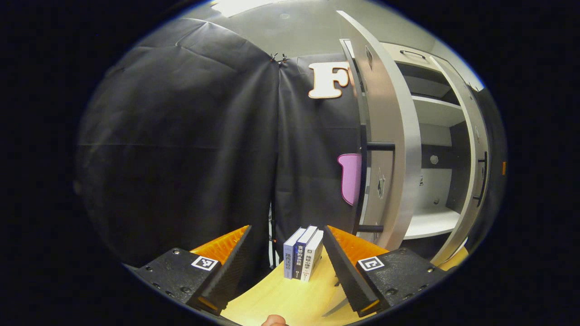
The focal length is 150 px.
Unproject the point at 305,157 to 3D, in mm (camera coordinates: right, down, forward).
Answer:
(77, -45, 712)

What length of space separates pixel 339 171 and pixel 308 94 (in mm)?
487

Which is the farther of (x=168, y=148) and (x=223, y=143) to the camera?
(x=223, y=143)

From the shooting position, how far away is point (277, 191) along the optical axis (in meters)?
0.675

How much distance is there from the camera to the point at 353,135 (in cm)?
61.3

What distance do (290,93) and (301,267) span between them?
38.16 inches

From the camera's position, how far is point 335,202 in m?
0.662

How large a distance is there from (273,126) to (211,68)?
41.6 centimetres

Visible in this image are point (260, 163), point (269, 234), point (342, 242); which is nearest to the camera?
point (342, 242)

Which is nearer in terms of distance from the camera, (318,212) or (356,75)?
(356,75)

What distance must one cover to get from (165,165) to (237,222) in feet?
1.111

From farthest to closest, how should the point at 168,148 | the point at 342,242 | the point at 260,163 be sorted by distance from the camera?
the point at 260,163
the point at 168,148
the point at 342,242

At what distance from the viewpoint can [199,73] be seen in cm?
30.5

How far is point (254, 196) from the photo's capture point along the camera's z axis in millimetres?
556

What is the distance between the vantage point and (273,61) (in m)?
0.700

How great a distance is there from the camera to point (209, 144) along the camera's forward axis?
0.385m

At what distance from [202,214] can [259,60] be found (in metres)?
0.836

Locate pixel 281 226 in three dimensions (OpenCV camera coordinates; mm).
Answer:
(-43, 357, 688)

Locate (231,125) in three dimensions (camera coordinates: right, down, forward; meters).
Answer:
(-0.201, -0.157, 0.454)

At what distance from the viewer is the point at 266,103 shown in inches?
24.32

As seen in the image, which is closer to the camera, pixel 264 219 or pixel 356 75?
pixel 356 75

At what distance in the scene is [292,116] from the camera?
725mm

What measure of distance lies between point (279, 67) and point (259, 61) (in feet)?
0.876
